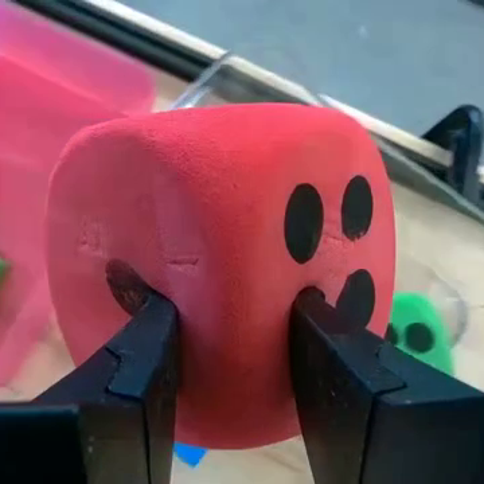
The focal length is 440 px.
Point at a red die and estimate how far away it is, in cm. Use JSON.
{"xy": [227, 196], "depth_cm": 8.6}
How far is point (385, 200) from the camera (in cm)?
12.3
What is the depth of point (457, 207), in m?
0.346
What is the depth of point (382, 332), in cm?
12.9
